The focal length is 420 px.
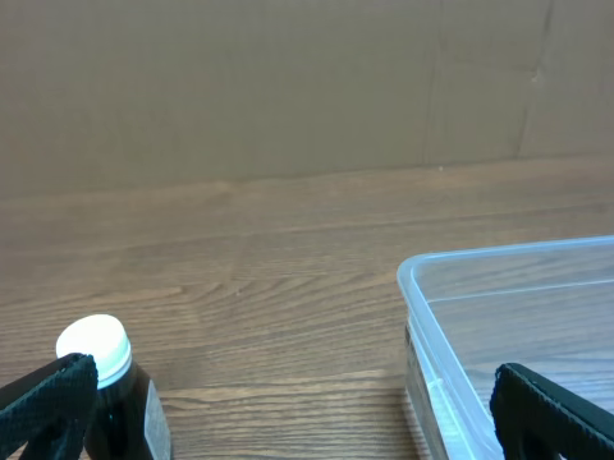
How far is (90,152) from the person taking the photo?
0.565 m

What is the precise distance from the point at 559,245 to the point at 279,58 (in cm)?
40.2

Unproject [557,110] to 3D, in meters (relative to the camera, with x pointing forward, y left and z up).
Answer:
(0.602, -0.357, 0.171)

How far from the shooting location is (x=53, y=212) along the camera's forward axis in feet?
1.787

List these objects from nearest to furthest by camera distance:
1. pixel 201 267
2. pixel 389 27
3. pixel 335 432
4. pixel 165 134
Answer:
1. pixel 335 432
2. pixel 201 267
3. pixel 389 27
4. pixel 165 134

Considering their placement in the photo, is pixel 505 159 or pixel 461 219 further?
pixel 505 159

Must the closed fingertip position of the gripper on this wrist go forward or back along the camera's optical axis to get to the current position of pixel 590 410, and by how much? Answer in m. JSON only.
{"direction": "back", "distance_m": 0.024}

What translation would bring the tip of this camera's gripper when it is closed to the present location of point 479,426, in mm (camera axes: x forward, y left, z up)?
(66, -70, -42)

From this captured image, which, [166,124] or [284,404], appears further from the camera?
[166,124]

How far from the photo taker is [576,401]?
0.075 metres

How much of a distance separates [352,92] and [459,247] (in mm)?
255

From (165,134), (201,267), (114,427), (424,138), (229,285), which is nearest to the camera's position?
(114,427)

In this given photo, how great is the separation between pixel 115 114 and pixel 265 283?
32.9 centimetres

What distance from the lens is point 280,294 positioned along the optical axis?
1.254 feet

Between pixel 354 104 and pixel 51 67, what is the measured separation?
0.391 meters

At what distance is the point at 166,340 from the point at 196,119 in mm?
328

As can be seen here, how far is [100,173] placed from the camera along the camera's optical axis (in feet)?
1.906

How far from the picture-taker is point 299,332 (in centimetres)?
33.9

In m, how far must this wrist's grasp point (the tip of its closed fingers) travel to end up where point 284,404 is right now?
0.204

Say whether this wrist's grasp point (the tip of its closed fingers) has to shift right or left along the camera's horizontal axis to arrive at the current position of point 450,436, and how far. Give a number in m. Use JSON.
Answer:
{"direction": "right", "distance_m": 0.069}

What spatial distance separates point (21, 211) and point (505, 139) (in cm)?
69.5

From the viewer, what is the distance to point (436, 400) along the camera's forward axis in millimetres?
195

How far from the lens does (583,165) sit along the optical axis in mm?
609

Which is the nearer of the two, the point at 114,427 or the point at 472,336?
the point at 114,427

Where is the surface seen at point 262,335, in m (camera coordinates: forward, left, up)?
(0.337, 0.036, -0.086)

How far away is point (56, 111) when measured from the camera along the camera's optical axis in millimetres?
533

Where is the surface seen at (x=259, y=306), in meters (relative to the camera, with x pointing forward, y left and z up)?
(0.369, 0.043, -0.068)
